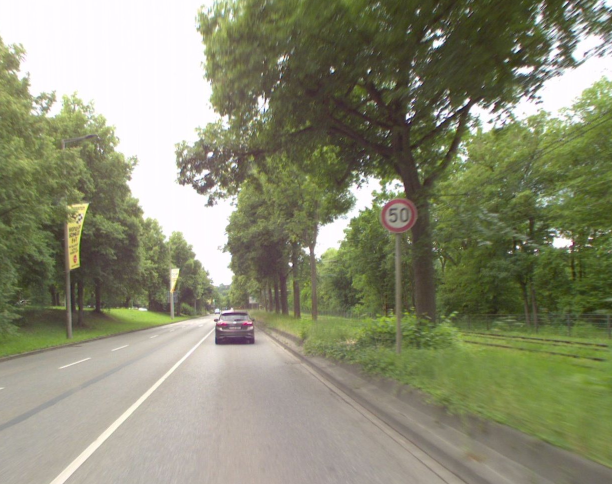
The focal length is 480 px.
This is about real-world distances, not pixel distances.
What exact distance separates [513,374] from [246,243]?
29534 mm

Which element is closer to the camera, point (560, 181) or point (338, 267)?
point (560, 181)

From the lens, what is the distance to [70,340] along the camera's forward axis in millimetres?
22670

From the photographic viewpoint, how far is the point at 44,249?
2753 centimetres

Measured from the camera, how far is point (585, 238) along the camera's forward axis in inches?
1045

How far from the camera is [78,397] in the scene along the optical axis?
770cm

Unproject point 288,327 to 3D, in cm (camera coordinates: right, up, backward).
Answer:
(-100, -411, -2339)

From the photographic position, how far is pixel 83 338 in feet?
80.6

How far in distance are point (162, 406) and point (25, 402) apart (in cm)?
240

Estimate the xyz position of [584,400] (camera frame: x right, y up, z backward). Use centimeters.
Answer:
(254, -148, -485)

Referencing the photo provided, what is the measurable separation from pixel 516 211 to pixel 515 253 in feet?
10.8

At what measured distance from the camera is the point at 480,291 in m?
40.6

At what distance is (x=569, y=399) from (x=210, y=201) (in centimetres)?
1161

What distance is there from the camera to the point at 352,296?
80189 mm

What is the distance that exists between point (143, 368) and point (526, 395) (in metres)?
9.58

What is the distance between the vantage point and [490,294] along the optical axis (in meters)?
35.3

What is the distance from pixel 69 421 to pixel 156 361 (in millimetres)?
7783

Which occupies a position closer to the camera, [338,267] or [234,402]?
[234,402]

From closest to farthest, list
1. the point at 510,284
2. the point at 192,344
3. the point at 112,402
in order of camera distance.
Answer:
1. the point at 112,402
2. the point at 192,344
3. the point at 510,284

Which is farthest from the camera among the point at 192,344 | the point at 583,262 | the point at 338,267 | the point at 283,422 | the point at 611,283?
the point at 338,267

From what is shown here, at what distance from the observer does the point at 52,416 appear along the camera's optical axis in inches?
244

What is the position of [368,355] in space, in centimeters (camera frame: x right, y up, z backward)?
(109, -207, -900)

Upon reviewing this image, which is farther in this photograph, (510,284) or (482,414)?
(510,284)
